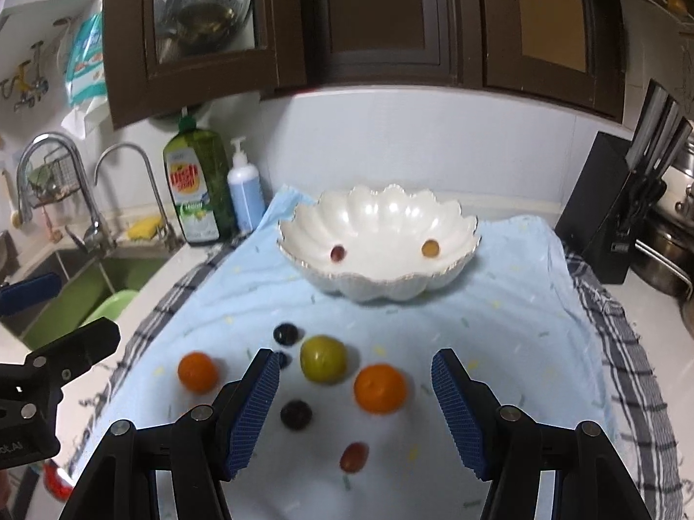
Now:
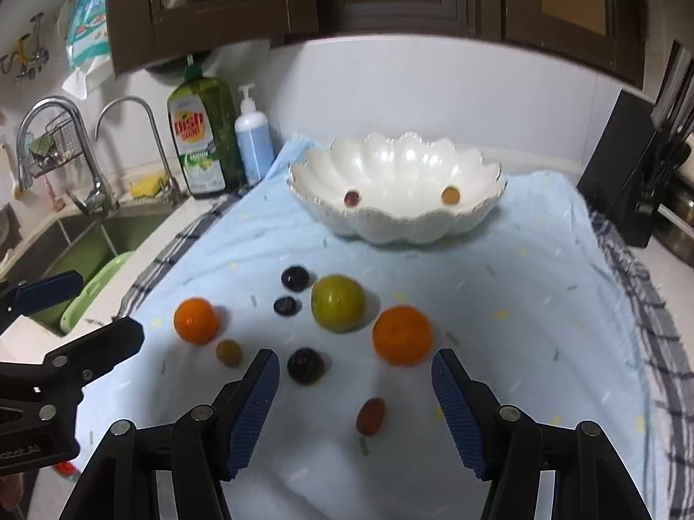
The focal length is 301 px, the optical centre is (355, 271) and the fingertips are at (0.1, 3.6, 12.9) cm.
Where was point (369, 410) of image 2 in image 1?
[352, 453]
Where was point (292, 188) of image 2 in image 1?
[281, 248]
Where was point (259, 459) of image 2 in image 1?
[257, 490]
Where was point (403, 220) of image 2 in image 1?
[382, 282]
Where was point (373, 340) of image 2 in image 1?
[354, 393]
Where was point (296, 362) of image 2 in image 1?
[288, 411]
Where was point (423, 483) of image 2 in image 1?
[400, 513]
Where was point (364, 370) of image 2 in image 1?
[347, 417]
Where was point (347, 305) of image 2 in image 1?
[331, 364]
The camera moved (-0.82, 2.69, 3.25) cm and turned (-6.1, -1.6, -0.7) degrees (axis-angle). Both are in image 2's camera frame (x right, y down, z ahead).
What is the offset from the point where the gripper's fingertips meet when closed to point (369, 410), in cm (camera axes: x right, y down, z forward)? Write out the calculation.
In image 1: (352, 453)
Lens distortion: too large to triangulate
Depth: about 19.1 cm
Right of the camera: about 1.0 cm
Down from the camera: about 9.5 cm
Offset = (right, down, depth) - fingertips = (1.0, 9.5, 19.1) - (0.1, 3.6, 12.9) = (0.9, 5.9, 6.2) cm
Would closing now pinch that exact spot? no
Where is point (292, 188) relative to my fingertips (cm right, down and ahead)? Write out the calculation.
In image 1: (281, 248)
Lens distortion: too large to triangulate
Depth: about 33.1 cm
Right of the camera: about -7.3 cm
Down from the camera: about -9.6 cm
Offset = (right, down, depth) - fingertips = (-7.3, -9.6, 33.1) - (0.1, 3.6, 12.9) = (-7.4, -13.2, 20.2) cm
Would closing now pinch that exact spot? no
